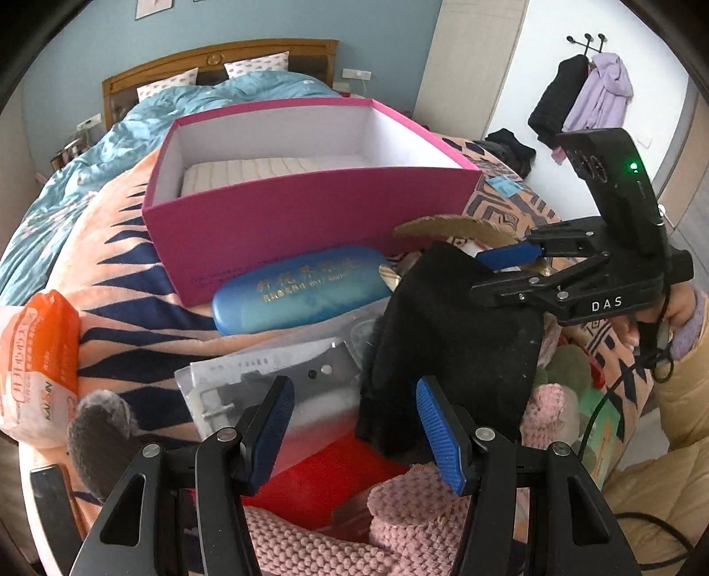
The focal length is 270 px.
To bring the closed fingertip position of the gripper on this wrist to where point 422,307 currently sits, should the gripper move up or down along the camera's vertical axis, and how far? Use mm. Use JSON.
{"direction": "up", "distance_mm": 37}

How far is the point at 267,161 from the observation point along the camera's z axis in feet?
1.03

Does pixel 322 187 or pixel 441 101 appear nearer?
pixel 322 187

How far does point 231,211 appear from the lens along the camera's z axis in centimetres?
15.2

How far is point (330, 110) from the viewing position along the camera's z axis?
30.8 cm

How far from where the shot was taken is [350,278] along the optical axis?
0.664ft

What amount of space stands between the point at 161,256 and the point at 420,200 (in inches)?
8.29

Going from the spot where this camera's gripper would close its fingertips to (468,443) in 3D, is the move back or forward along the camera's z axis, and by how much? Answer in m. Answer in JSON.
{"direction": "back", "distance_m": 0.061}

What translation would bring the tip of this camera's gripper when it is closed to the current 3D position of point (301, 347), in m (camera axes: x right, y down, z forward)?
(-0.028, -0.016, 0.011)

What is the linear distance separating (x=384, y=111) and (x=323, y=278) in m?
0.28

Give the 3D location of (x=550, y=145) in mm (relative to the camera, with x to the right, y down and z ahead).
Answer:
(1095, -935, 1025)

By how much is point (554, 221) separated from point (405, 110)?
2.20 metres

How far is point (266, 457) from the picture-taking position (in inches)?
2.94

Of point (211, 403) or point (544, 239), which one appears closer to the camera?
point (211, 403)

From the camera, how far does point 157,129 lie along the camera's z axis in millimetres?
770

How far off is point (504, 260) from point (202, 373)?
20.3 centimetres

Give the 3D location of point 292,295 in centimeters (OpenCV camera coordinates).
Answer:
(-4.4, -1.1, 18.6)

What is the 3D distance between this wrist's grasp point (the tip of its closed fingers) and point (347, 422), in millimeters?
23

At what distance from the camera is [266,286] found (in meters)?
0.19

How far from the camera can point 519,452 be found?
0.07 m

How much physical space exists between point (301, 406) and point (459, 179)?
22.3 cm

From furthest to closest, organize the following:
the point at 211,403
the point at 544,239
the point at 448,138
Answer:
1. the point at 448,138
2. the point at 544,239
3. the point at 211,403

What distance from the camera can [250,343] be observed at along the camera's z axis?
17.4 centimetres

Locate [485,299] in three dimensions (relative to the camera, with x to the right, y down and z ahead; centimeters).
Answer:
(7.9, -0.7, 15.2)

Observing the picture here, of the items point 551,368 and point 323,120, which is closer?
point 551,368

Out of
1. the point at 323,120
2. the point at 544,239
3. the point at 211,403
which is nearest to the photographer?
the point at 211,403

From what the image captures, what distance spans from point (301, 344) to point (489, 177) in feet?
1.73
